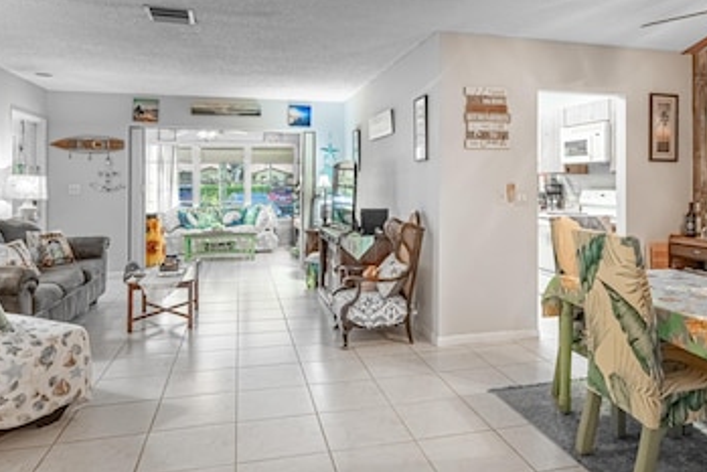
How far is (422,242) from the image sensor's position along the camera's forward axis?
4.88 metres

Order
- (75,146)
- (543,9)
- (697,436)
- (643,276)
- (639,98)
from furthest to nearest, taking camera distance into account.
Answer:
1. (75,146)
2. (639,98)
3. (543,9)
4. (697,436)
5. (643,276)

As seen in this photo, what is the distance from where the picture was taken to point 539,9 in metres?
3.71

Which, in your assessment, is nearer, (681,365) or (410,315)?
(681,365)

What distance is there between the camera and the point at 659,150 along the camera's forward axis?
190 inches

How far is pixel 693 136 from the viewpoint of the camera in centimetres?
487

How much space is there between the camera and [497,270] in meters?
4.71

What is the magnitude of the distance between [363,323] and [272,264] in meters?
5.09

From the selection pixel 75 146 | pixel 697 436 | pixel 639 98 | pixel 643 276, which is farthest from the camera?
pixel 75 146

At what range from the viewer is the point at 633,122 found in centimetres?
478

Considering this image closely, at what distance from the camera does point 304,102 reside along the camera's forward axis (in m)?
8.85

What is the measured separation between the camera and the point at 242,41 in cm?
507

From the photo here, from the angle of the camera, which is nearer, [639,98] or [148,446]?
[148,446]

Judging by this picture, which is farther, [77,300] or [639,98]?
[77,300]

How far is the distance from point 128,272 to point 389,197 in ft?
7.93

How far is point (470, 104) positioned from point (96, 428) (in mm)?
3120

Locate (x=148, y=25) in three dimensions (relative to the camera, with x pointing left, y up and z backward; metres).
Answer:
(1.49, 1.59, -4.65)

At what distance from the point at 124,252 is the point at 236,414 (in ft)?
18.4

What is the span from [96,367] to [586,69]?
4.26m

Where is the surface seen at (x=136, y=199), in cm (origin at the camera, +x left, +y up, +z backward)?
(280, 54, -860)

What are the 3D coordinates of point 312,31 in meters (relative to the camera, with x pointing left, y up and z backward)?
(0.30, 1.59, -4.62)

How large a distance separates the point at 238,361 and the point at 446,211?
1831 mm

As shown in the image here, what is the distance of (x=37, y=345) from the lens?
349 centimetres
